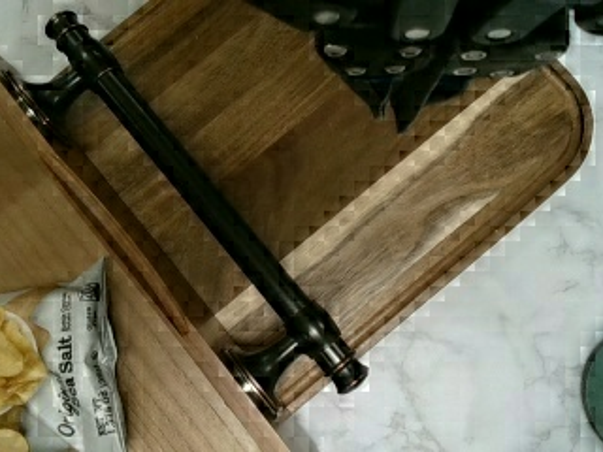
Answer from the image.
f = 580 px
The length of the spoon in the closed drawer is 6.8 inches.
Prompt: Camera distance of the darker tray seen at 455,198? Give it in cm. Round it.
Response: 44 centimeters, roughly.

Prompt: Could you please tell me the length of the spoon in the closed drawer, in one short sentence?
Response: The spoon is 6.8 inches long.

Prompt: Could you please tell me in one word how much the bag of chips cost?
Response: Unknown

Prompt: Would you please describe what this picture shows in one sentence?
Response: A wooden tray with a dark metal handle sits on a white marble-look surface, with a bag of sea salt chips at the lower left and a dark, studded gripper at the top.

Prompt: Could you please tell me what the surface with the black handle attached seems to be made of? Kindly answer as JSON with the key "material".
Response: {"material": "wood"}

